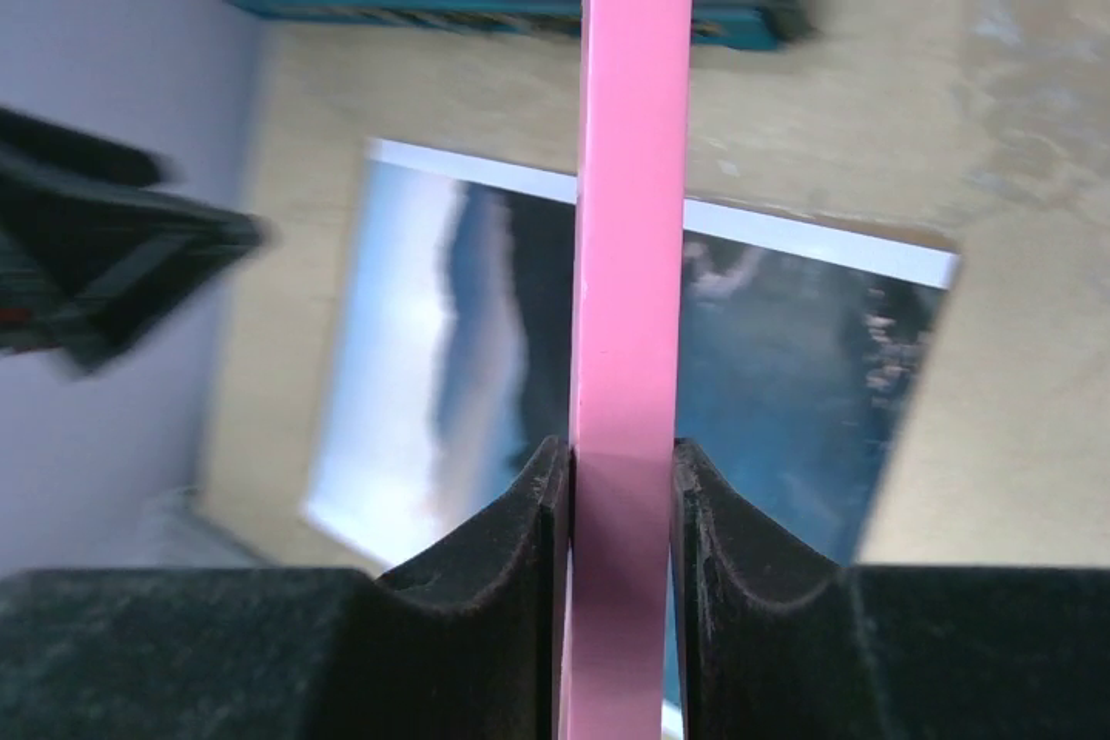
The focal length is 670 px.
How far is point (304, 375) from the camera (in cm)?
53.5
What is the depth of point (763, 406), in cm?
36.1
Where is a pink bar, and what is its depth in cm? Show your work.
Position in the image: (637, 30)
Opposite edges: (573, 368), (676, 371)
Size in the image = sqrt((676 - 573)**2 + (371 - 368)**2) = 103 px
True size ~ 2.0 cm
Depth = focal length * true size / size in the image = 670 * 2.0 / 103 = 13.0 cm
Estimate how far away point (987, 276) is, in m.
0.313
